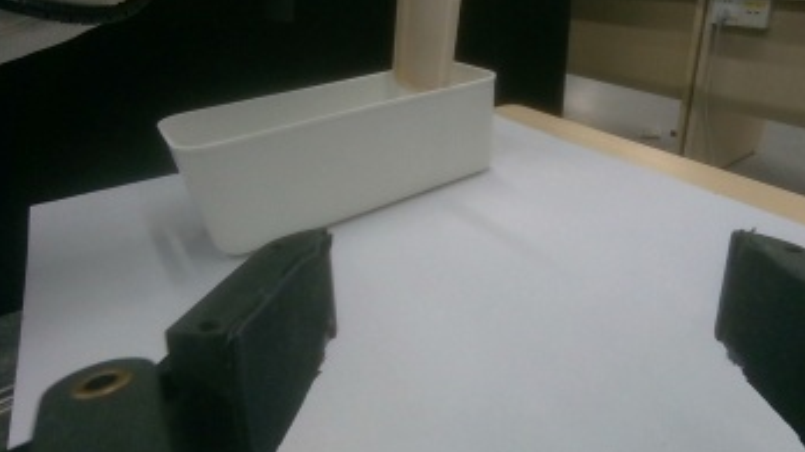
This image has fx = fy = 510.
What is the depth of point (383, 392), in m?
0.273
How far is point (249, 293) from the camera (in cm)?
7.3
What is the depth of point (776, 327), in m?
0.085
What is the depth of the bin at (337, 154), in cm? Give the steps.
Real size ≈ 25.9 cm
Edge pixels: (187, 188), (489, 126)
Size in the image = sqrt((489 - 187)^2 + (188 - 126)^2) = 308 px
Depth = focal length * real size / size in the image = 510 * 25.9 / 308 = 42.9 cm
